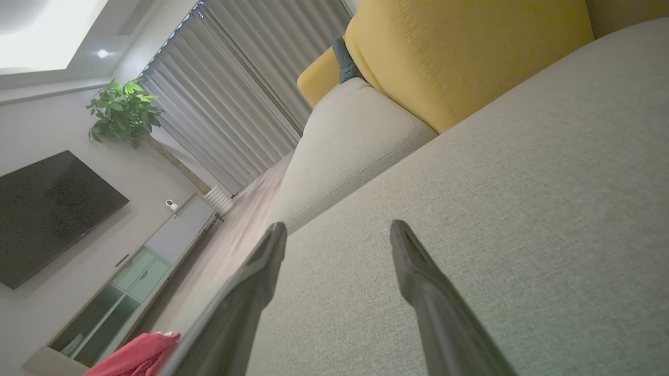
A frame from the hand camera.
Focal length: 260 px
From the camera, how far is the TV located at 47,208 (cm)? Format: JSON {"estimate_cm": 203.7}
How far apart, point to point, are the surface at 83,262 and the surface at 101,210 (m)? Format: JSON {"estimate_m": 0.530}
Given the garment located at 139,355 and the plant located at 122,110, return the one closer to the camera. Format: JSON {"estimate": "garment"}
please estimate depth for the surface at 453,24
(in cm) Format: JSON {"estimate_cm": 43.4}
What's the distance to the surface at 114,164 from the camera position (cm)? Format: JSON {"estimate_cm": 282.9}
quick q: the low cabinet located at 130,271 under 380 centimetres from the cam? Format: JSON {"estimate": true}
